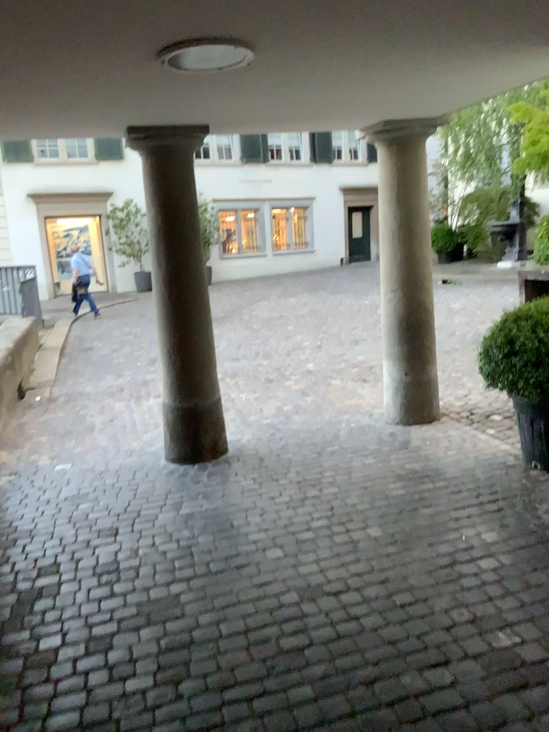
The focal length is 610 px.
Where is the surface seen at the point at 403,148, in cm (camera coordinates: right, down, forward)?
(90, -146, 424)

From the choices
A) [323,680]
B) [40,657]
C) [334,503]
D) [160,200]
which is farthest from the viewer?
[160,200]

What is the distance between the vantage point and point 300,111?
3.28 metres

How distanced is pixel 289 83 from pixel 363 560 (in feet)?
7.09

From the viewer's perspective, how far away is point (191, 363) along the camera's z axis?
4.10 meters

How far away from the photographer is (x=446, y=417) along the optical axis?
4.82 metres

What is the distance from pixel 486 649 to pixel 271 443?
2584 millimetres

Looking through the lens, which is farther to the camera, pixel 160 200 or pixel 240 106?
pixel 160 200

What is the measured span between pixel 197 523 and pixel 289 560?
2.20 feet

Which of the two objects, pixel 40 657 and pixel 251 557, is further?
pixel 251 557

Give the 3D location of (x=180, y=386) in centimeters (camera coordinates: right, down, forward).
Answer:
(-63, 19, 412)

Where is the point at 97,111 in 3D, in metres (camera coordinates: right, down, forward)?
(-0.86, -1.21, 2.99)

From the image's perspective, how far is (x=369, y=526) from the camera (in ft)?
10.2

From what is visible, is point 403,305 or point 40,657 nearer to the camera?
point 40,657

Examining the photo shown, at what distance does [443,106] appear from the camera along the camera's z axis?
337 centimetres

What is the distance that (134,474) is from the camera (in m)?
4.12

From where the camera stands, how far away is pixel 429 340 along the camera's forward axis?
458cm

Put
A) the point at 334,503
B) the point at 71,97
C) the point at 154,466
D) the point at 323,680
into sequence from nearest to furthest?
the point at 323,680 < the point at 71,97 < the point at 334,503 < the point at 154,466

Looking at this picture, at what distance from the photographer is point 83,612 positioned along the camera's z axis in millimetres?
2545

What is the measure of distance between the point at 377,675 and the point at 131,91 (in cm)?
250

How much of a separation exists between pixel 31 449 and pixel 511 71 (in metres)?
4.19

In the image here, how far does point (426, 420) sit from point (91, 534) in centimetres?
259

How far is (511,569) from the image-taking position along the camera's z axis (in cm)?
261
